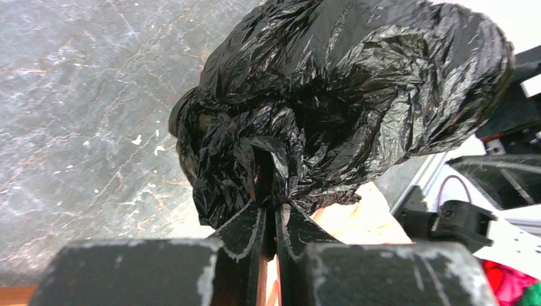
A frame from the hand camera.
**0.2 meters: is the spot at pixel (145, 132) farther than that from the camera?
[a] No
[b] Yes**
b

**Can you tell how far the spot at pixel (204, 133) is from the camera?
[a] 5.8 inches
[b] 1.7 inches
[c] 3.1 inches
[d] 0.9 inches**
a

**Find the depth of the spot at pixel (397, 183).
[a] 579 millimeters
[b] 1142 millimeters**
a

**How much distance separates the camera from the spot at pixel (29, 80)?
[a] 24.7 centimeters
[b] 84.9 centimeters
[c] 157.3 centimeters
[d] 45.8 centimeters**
a

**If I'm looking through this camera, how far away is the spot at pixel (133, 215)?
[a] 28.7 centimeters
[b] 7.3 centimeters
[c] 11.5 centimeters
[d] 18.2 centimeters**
a

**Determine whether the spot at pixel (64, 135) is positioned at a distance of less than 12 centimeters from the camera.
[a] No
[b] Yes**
a

